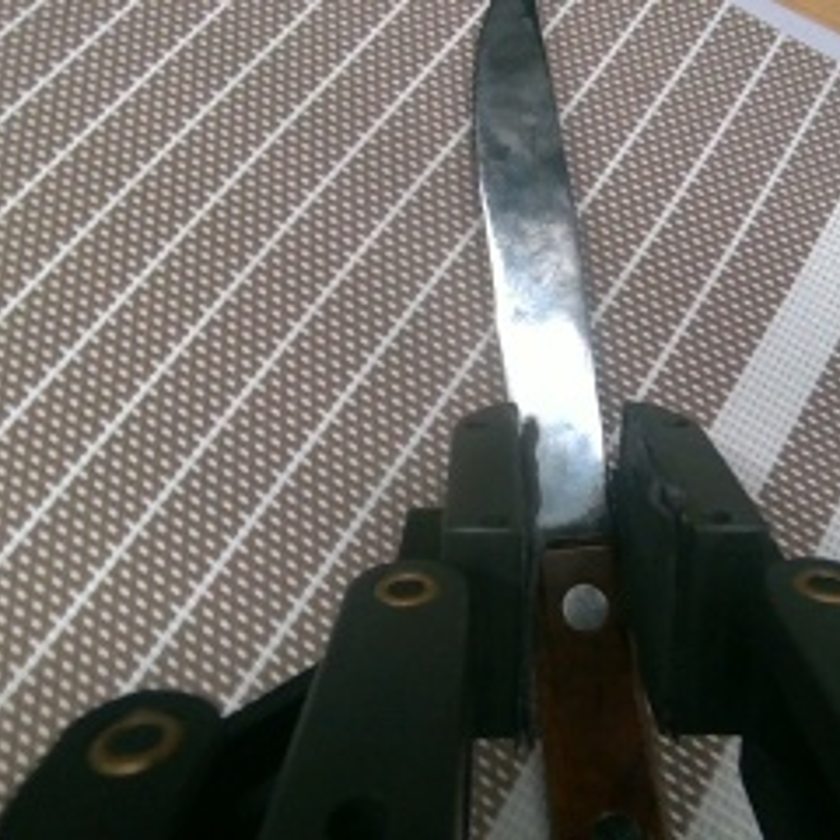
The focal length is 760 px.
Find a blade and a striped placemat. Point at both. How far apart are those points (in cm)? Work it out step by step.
Blade: at (516, 124), depth ≈ 12.0 cm
Striped placemat: at (131, 358), depth ≈ 11.6 cm
Offset across the image ≈ 7.0 cm
Depth offset = 12.0 − 11.6 = 0.4 cm
Total distance = √(offset across the image² + depth offset²) = √(7.0² + 0.4²) = 7.0 cm
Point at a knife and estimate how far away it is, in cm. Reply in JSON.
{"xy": [603, 796], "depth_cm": 7.9}
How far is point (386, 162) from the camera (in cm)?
13.2
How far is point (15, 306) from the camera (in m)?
0.117
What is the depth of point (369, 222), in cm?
12.8
